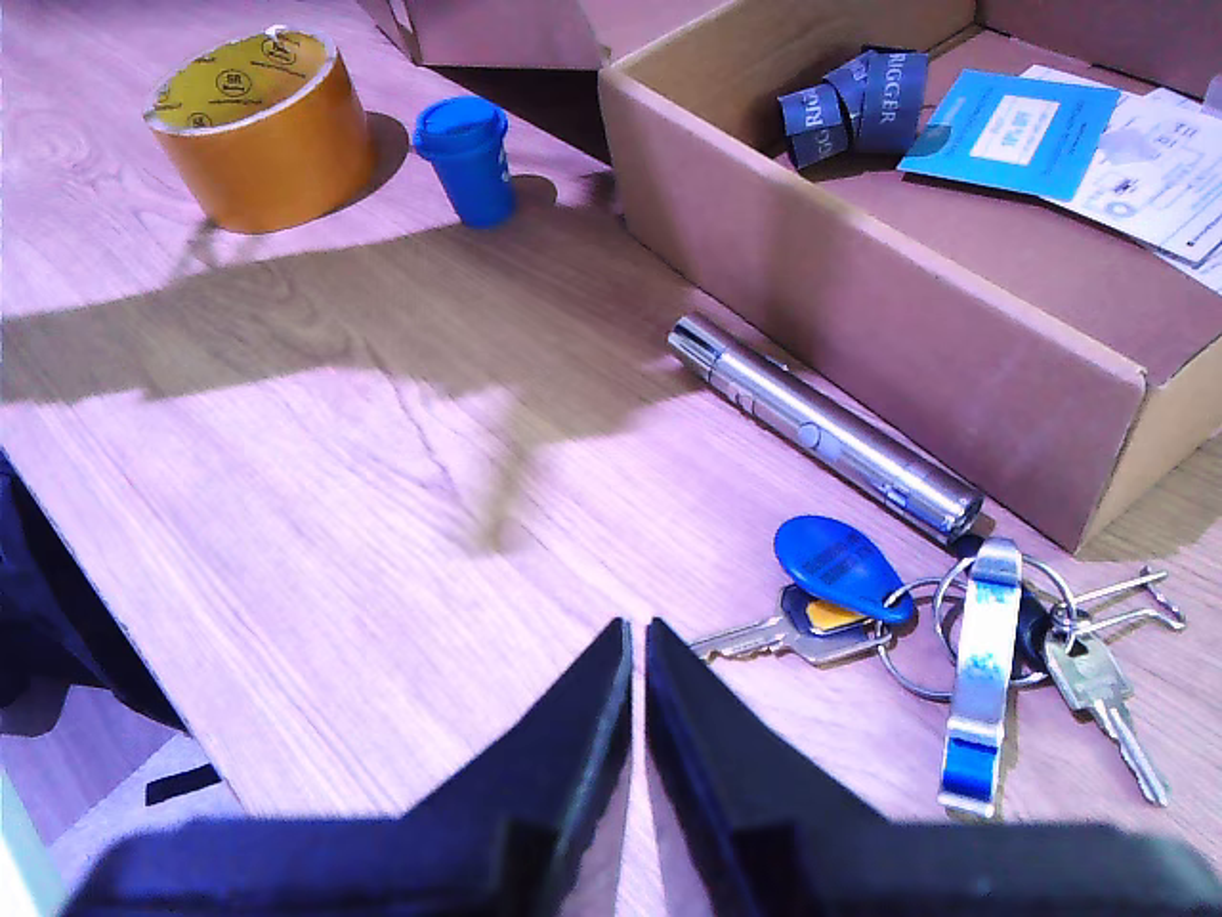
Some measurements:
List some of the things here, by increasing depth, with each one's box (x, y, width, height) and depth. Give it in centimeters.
1. cardboard box: [600, 0, 622, 550]; 19.8 cm
2. silver metal flashlight: [668, 315, 315, 229]; 23.6 cm
3. white paper leaflet: [1023, 65, 199, 229]; 31.2 cm
4. dark blue rolled strap: [855, 52, 73, 103]; 31.9 cm
5. dark blue rolled strap: [779, 84, 71, 84]; 32.6 cm
6. blue plastic container: [414, 96, 102, 131]; 33.4 cm
7. blue paper card: [897, 69, 222, 132]; 33.7 cm
8. orange tape roll: [145, 27, 229, 206]; 35.0 cm

